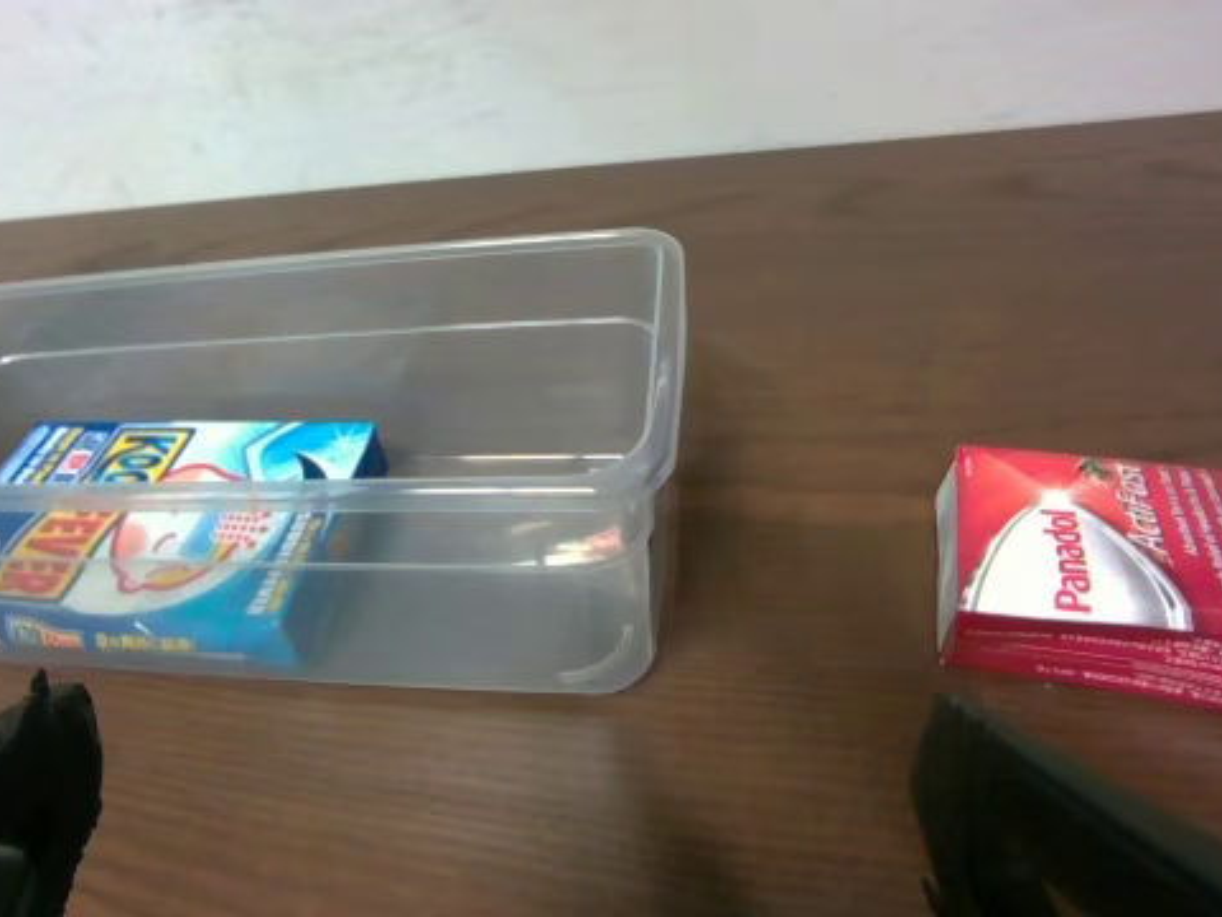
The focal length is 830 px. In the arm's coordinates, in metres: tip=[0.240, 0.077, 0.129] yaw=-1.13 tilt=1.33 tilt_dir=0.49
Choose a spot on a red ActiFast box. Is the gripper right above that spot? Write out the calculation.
Red ActiFast box: at (1131, 587)
Going straight down, the gripper lands: below the image
Error right in the image: about 0.145 m
Error up in the image: about 0.096 m
Image right, in the arm's axes = (cos(yaw), sin(yaw)) = (cos(-1.13), sin(-1.13)) = (0.427, -0.904)
Image up, in the arm's axes = (-sin(yaw), cos(yaw)) = (0.904, 0.427)
Move = error right * image right + error up * image up = 0.145 * (0.427, -0.904) + 0.096 * (0.904, 0.427) = (0.149, -0.090) m
Target = tip + move = (0.240, 0.077) + (0.149, -0.090) = (0.389, -0.013) m
Distance to move = sqrt(0.149^2 + (-0.090)^2) = 0.174 m
Lined up (within 0.02 m)? 0.174 >= 0.02, so no
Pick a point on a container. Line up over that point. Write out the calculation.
Container: at (492, 345)
Going straight down, the gripper lands: below the image
Error right in the image: about -0.023 m
Error up in the image: about 0.222 m
Image right, in the arm's axes = (cos(yaw), sin(yaw)) = (cos(-1.13), sin(-1.13)) = (0.427, -0.904)
Image up, in the arm's axes = (-sin(yaw), cos(yaw)) = (0.904, 0.427)
Move = error right * image right + error up * image up = -0.023 * (0.427, -0.904) + 0.222 * (0.904, 0.427) = (0.191, 0.116) m
Target = tip + move = (0.240, 0.077) + (0.191, 0.116) = (0.431, 0.193) m
Distance to move = sqrt(0.191^2 + 0.116^2) = 0.223 m
Lined up before moving (within 0.02 m)? 0.223 >= 0.02, so no
